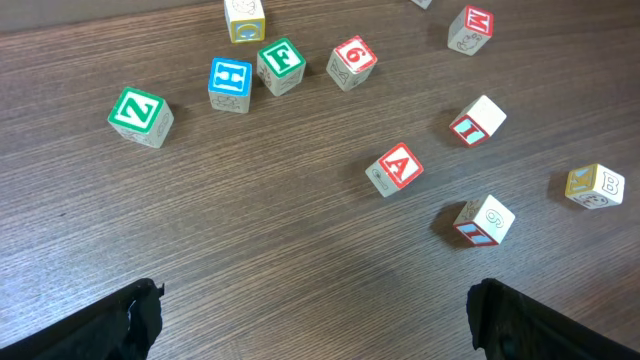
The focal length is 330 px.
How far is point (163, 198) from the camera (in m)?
0.243
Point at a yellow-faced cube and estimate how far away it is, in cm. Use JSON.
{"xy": [594, 187], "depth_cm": 28.9}
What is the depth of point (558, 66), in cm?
36.2
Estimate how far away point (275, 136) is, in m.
0.273
